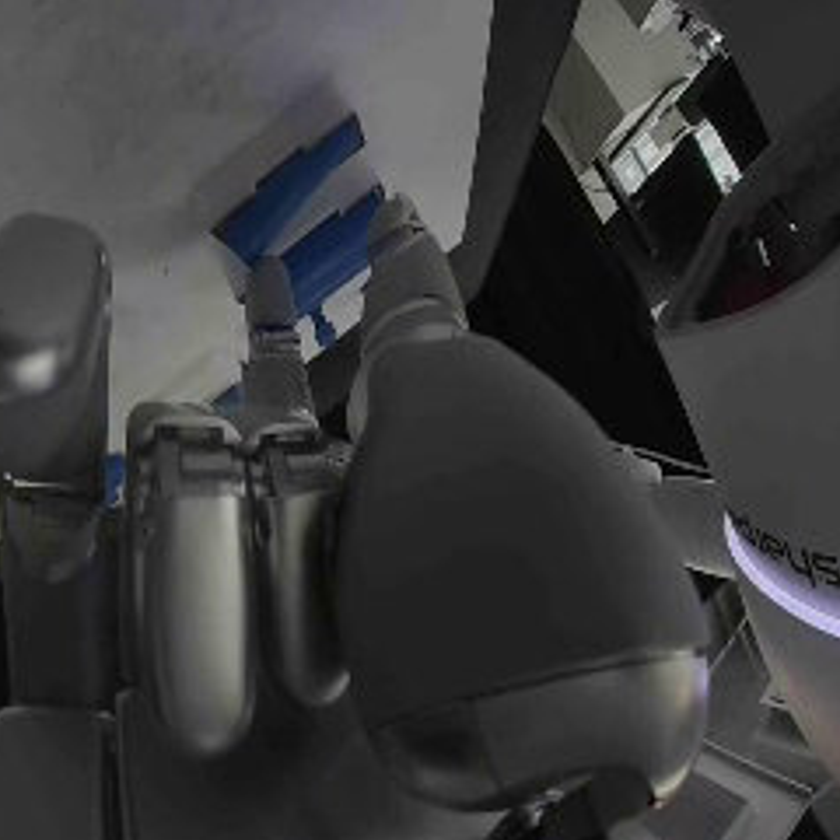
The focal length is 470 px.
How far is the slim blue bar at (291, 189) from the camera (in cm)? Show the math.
Actual span: about 5.2 cm
Opposite edges: (231, 249), (358, 123)
Apparent span = sqrt((358 - 231)^2 + (249 - 123)^2) = 179 px
Distance from the camera = focal length * actual span / apparent span = 470 * 5.2 / 179 = 13.7 cm
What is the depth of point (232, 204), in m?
0.159
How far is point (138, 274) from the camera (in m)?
0.156
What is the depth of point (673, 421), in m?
1.313
